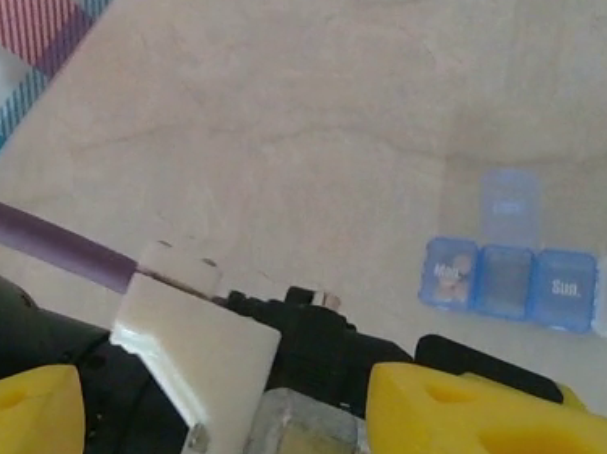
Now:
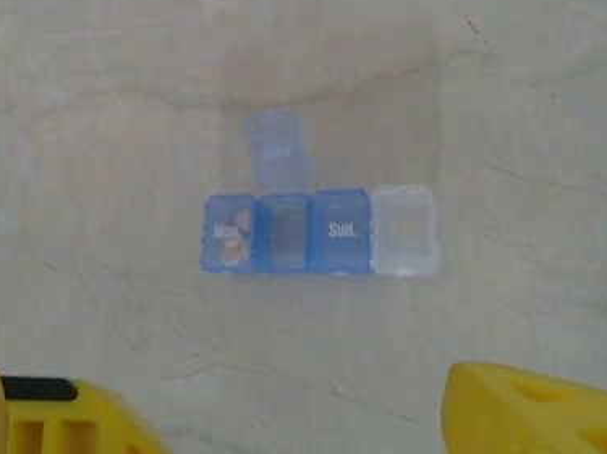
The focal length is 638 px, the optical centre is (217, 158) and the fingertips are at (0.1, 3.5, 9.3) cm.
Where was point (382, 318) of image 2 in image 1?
[594, 377]
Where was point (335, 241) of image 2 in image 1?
[558, 298]
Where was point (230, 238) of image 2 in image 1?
[449, 277]
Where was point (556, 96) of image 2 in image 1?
out of view
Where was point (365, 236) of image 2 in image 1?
[589, 298]
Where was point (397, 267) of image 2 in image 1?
out of view
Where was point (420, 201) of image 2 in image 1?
out of view
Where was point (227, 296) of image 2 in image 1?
[434, 329]
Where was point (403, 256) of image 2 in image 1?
out of view
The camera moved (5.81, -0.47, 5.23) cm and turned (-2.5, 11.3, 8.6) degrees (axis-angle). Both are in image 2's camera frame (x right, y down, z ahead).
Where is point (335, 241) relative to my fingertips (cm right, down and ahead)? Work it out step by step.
Same point in image 1: (558, 298)
Lens distortion: small
Without the rotation = (558, 298) rotated by (2.5, -11.3, -8.6) degrees = (422, 220)
Parallax in x = 422 - 335 = 87 px
Pixels from centre = 422 - 217 = 205 px
Depth = (focal length · move right - pixels from centre · move ahead) / parallax = (638 · 5.81 - 205 · 5.23) / 87 = (3706.78 - 1072.15) / 87 = 2634.63 / 87 = 30.3 cm
Right of the camera = (x - centre x) · depth / focal length = (335 - 217) · 30.3 / 638 = 5.6 cm
Down from the camera = (y - centre y) · depth / focal length = (241 - 158) · 30.3 / 638 = 3.9 cm
Offset = (right, down, depth) - fingertips = (5.6, 3.9, 30.3) - (0.1, 3.5, 9.3) = (5.5, 0.4, 21.0) cm
If I closed now, would that point be between the fingertips? no
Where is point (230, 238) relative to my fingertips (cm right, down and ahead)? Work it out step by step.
Same point in image 1: (449, 277)
Lens distortion: small
Without the rotation = (449, 277) rotated by (2.5, -11.3, -8.6) degrees = (326, 218)
Parallax in x = 326 - 230 = 96 px
Pixels from centre = 326 - 217 = 109 px
Depth = (focal length · move right - pixels from centre · move ahead) / parallax = (638 · 5.81 - 109 · 5.23) / 96 = (3706.78 - 570.07) / 96 = 3136.71 / 96 = 32.7 cm
Right of the camera = (x - centre x) · depth / focal length = (230 - 217) · 32.7 / 638 = 0.7 cm
Down from the camera = (y - centre y) · depth / focal length = (238 - 158) · 32.7 / 638 = 4.1 cm
Offset = (right, down, depth) - fingertips = (0.7, 4.1, 32.7) - (0.1, 3.5, 9.3) = (0.6, 0.6, 23.4) cm
If I closed now, would that point be between the fingertips? no
